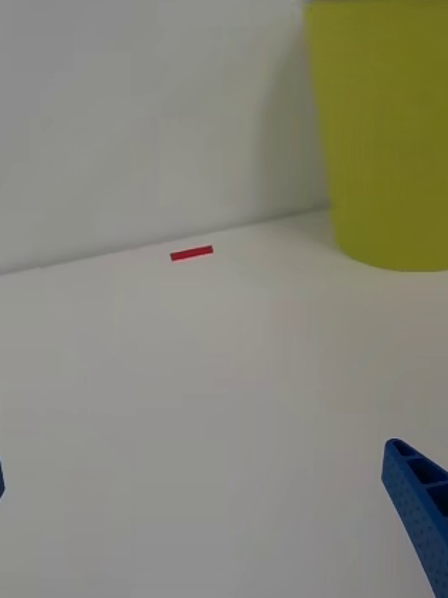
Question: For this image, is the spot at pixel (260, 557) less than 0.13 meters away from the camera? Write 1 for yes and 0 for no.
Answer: 0

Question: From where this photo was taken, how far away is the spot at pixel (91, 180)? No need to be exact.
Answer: Around 0.59 meters.

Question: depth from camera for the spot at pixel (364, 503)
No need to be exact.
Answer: Roughly 0.31 meters from the viewpoint.

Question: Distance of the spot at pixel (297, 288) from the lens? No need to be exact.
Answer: 0.51 meters.

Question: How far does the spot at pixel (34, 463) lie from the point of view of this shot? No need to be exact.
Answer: It's roughly 0.37 meters from the lens.

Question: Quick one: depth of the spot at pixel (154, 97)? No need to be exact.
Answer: Looks like 0.55 meters.

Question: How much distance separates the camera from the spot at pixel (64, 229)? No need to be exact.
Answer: That's 0.61 meters.

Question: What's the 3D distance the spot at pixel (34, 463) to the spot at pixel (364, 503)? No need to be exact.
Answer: Just about 0.21 meters.

